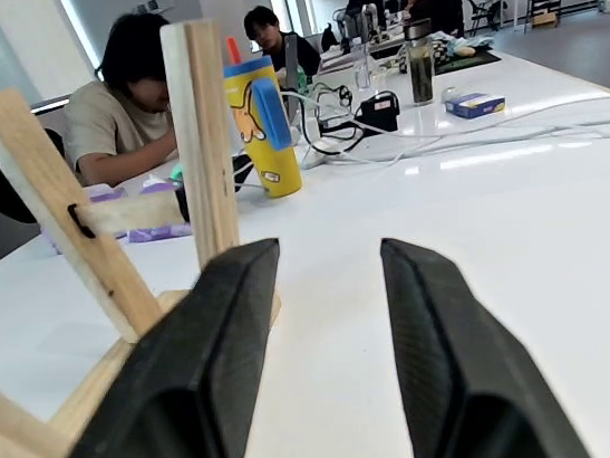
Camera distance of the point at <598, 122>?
0.495 m
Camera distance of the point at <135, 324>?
0.277 m
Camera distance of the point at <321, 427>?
0.209 m
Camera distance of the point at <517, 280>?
0.278 m
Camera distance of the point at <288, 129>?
0.502 m
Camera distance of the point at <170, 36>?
0.154 m
